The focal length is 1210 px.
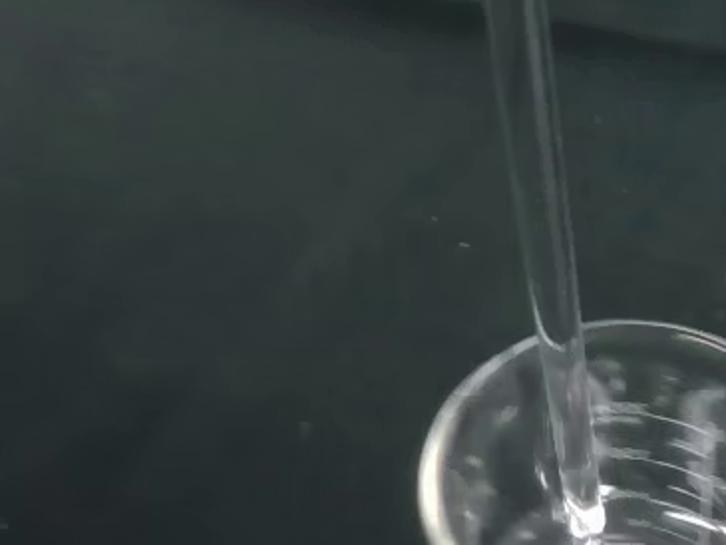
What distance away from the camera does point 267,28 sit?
47.0 centimetres

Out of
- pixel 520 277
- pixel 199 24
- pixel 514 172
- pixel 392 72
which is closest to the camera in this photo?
pixel 520 277

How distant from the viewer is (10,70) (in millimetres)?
485

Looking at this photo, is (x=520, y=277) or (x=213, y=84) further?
(x=213, y=84)

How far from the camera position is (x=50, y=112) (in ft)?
1.519

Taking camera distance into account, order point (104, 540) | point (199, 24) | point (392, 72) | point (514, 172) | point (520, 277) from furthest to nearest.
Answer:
point (199, 24), point (392, 72), point (514, 172), point (520, 277), point (104, 540)

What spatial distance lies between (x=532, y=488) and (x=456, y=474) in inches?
1.52

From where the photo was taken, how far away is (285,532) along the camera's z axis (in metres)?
0.324

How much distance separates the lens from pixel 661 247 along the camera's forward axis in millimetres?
364

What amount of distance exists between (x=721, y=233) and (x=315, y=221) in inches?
4.89

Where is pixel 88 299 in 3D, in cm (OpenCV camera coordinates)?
(-9.0, 0.9, 39.5)

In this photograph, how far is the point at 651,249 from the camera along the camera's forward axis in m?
0.364

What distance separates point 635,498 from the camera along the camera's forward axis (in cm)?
26.6

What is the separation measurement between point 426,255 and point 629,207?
62 millimetres

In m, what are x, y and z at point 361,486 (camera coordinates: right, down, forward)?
(0.000, 0.058, 0.329)

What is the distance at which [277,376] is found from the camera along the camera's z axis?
1.179 ft

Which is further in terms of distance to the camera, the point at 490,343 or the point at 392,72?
the point at 392,72

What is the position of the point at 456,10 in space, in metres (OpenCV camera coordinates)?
(0.034, -0.095, 0.453)

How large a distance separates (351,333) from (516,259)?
5.5 centimetres

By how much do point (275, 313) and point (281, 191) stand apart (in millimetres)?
53

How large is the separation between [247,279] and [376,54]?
4.28 inches

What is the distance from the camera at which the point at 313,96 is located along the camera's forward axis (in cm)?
43.9
